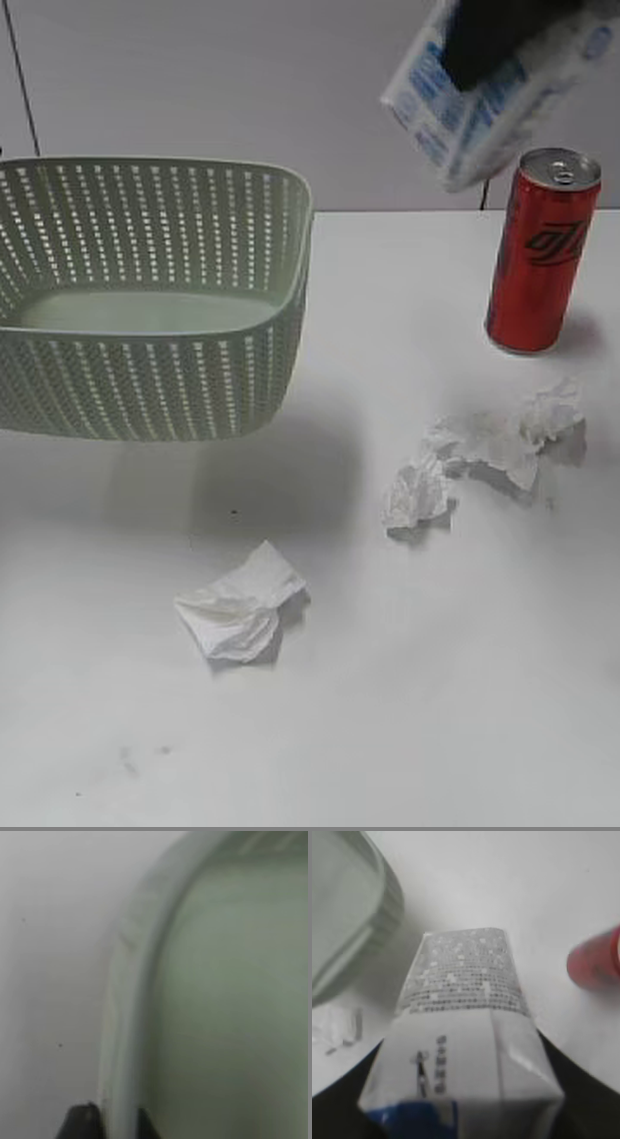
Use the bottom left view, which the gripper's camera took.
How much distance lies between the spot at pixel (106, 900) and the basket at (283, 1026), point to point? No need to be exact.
0.09 metres
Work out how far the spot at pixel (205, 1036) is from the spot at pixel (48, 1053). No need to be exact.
0.07 metres
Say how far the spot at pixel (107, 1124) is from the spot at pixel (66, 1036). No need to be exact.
0.14 metres
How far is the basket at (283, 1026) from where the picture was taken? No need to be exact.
0.24 metres
